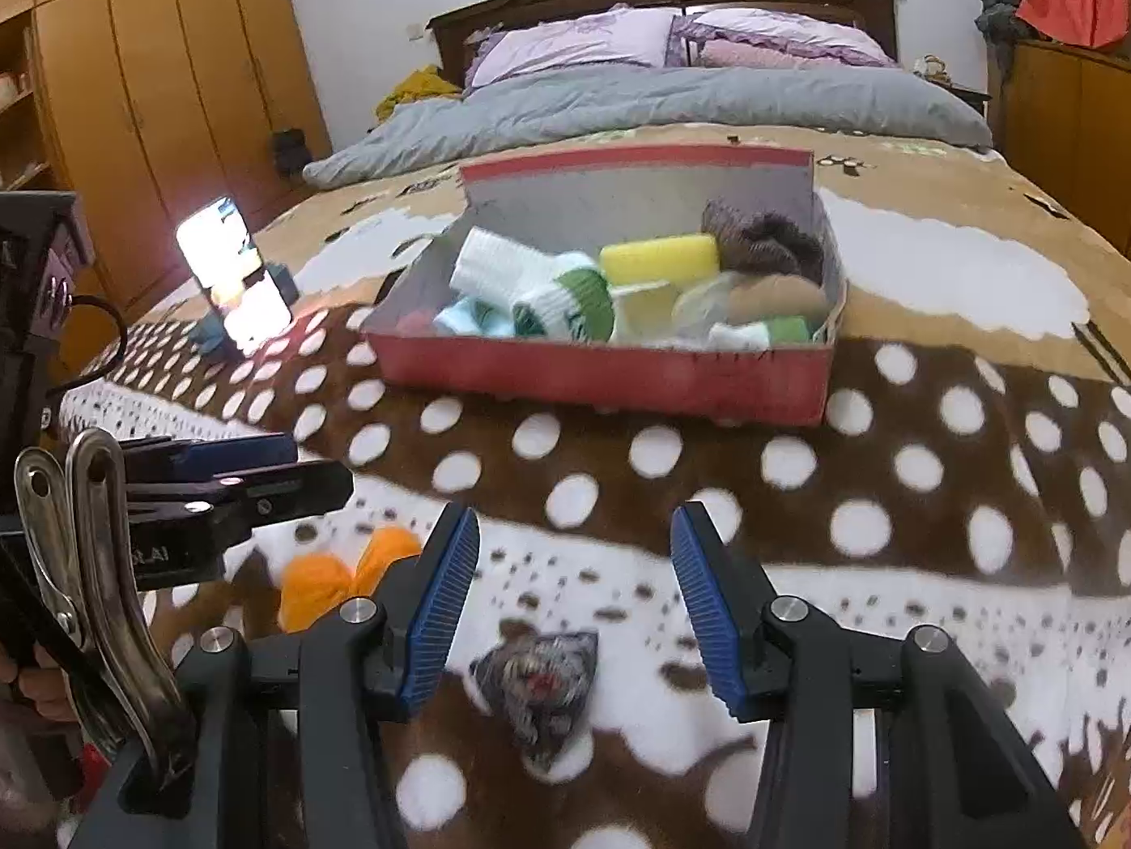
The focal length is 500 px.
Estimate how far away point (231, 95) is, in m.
1.710
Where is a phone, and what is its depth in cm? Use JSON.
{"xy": [218, 249], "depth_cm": 38.7}
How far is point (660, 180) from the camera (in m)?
0.332
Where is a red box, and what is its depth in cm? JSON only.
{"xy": [574, 198], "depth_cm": 36.8}
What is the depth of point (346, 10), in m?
1.903
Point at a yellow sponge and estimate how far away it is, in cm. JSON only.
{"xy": [678, 260], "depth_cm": 27.9}
